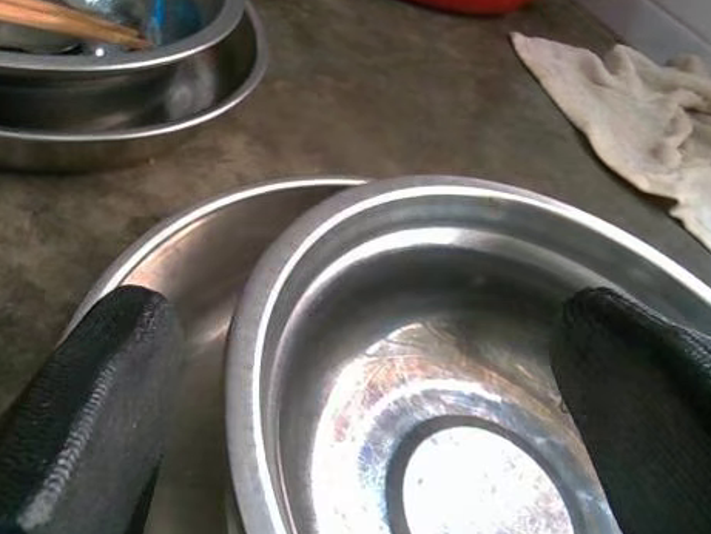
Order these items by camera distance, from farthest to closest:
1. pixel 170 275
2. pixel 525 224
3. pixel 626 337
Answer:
pixel 525 224
pixel 170 275
pixel 626 337

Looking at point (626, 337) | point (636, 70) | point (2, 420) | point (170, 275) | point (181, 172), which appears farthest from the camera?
point (636, 70)

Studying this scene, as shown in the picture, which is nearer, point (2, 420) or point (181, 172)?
point (2, 420)

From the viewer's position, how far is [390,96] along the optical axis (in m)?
0.318

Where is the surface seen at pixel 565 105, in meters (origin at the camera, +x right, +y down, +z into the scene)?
(0.127, -0.098, 0.386)

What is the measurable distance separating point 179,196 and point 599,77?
1.065 feet

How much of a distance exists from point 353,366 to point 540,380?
0.201 ft

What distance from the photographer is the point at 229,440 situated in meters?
0.105

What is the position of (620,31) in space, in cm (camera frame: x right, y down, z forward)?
(21.6, -19.2, 52.2)

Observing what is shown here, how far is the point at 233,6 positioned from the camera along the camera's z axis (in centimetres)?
21.1

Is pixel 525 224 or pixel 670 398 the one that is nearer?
pixel 670 398

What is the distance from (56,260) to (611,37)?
47.5cm

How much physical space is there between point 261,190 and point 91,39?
0.330 feet

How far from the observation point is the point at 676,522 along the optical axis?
0.075m

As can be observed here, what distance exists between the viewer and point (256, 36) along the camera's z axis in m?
0.237

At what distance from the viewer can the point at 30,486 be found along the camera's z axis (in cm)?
5.5

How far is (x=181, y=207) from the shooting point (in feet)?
0.687

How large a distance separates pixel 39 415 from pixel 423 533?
12.1 cm

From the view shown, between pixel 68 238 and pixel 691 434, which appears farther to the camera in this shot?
pixel 68 238

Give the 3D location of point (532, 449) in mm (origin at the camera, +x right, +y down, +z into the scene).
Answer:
(52, 54, 189)

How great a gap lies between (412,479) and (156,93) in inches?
5.40

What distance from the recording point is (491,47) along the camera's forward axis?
1.351 feet

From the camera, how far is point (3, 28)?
19.7 cm
